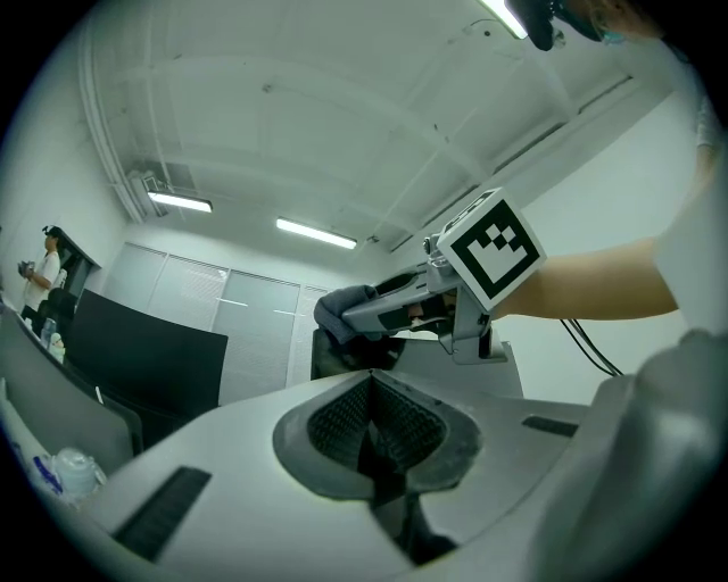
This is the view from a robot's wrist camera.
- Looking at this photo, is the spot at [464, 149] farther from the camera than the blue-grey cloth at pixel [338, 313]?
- yes
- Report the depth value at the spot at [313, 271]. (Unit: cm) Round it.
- 292 centimetres
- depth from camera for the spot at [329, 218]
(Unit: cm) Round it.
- 300 centimetres
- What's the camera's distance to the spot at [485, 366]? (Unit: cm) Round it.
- 30 centimetres
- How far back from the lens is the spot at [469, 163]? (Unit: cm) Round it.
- 172 centimetres
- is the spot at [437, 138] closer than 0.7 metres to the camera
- no
